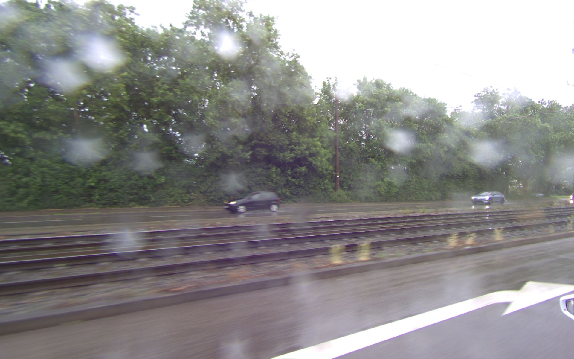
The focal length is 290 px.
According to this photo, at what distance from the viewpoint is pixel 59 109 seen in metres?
19.8

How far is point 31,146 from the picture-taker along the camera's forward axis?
20.4 meters

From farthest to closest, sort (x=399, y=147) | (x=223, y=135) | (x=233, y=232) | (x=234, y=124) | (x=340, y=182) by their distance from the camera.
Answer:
1. (x=399, y=147)
2. (x=340, y=182)
3. (x=223, y=135)
4. (x=234, y=124)
5. (x=233, y=232)

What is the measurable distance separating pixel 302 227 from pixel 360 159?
2920cm

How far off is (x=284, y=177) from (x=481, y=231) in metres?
20.5

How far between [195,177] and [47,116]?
10.7 metres

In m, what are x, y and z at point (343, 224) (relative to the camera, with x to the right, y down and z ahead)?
(2.00, 1.49, 10.76)

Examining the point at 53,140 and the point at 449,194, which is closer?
the point at 53,140

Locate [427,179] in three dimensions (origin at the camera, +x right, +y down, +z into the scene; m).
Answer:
(18.87, -0.26, 40.17)

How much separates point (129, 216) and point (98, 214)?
4.06 m

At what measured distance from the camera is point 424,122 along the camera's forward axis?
132 feet

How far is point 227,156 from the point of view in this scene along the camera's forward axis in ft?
86.9

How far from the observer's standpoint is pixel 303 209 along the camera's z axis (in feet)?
98.4

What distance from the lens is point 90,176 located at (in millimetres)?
20819

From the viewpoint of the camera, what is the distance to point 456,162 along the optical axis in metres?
44.4

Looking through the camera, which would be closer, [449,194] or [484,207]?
[484,207]

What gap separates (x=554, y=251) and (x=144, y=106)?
24.7 metres

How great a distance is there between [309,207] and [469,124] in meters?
36.3

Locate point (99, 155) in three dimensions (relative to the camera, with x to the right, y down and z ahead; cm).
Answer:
(-1353, -181, 2096)

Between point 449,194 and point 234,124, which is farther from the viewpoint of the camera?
point 449,194

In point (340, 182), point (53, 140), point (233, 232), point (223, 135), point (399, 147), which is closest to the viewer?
point (233, 232)

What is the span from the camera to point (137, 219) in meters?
22.4

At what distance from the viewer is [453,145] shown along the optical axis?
39.5 meters
